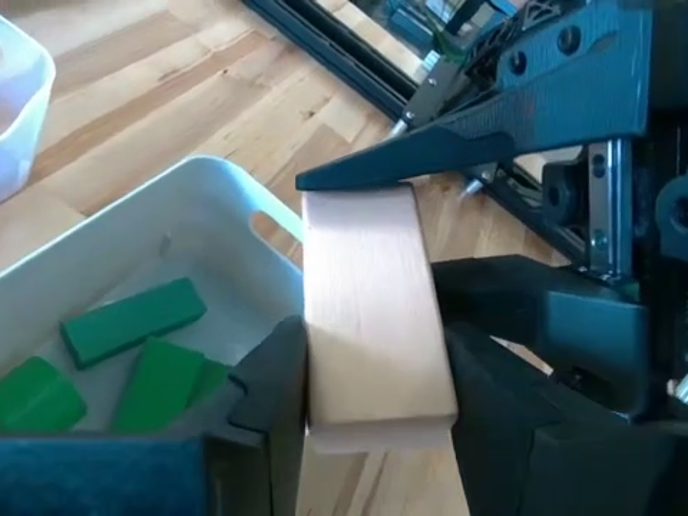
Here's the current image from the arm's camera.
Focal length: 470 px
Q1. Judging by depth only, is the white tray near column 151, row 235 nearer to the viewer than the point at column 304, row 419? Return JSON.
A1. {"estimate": false}

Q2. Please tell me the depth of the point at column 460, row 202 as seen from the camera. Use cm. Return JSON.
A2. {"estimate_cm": 50.7}

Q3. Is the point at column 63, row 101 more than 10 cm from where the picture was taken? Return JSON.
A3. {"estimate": true}

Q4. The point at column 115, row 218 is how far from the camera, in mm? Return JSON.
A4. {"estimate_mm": 215}

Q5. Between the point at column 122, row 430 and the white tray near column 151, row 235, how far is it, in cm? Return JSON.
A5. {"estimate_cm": 10.8}

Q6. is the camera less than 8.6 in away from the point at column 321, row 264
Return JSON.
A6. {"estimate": true}

